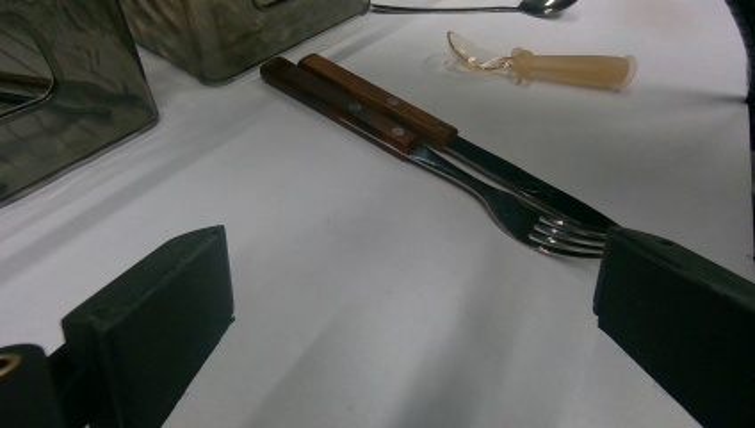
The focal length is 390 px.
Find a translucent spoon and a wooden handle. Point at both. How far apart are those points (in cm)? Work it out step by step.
Translucent spoon: at (595, 72), depth ≈ 25.4 cm
Wooden handle: at (438, 132), depth ≈ 19.3 cm
Gap in the image plane ≈ 12.6 cm
Depth gap = 25.4 - 19.3 = 6.1 cm
Distance = √(gap in the image plane² + depth gap²) = √(12.6² + 6.1²) = 14.0 cm
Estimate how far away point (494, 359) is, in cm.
13.3
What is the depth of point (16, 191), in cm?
14.8
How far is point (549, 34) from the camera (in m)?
0.303
